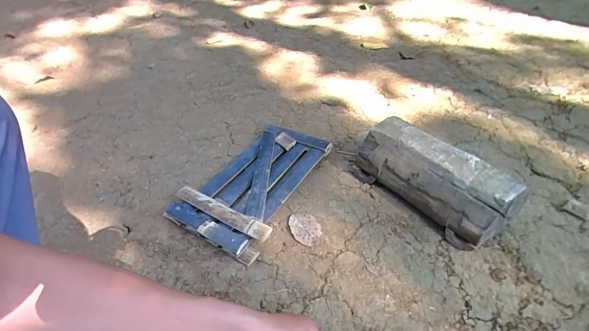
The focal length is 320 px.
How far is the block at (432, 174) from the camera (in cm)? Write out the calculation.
Opposite edges: (364, 138), (511, 220)
True size ≈ 33.2 cm
Size in pixels = √((511 − 364)² + (220 − 138)²) = 168 px
Distance from the camera = focal length × true size ÷ size in pixels = 320 × 33.2 ÷ 168 = 63.2 cm
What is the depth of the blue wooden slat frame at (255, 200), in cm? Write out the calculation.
Opposite edges: (287, 128), (208, 242)
True size ≈ 30.6 cm
Size in pixels = √((287 − 208)² + (242 − 128)²) = 139 px
Distance from the camera = focal length × true size ÷ size in pixels = 320 × 30.6 ÷ 139 = 70.4 cm
